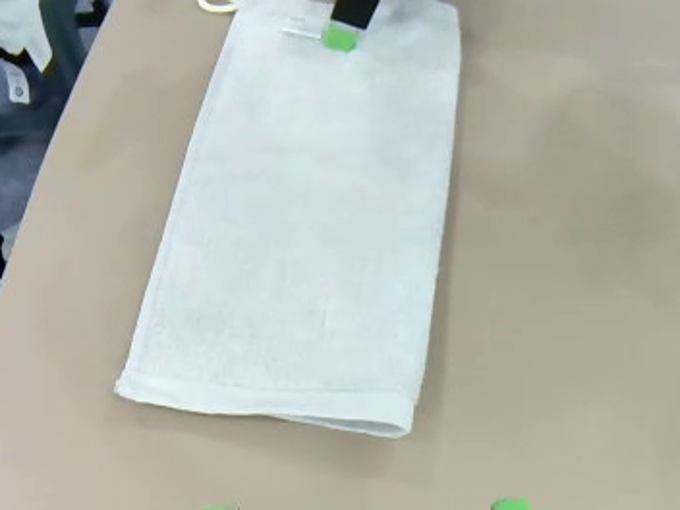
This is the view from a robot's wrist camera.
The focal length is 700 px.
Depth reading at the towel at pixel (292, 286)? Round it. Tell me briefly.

Its depth is about 0.43 metres.

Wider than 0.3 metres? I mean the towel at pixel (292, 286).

No.

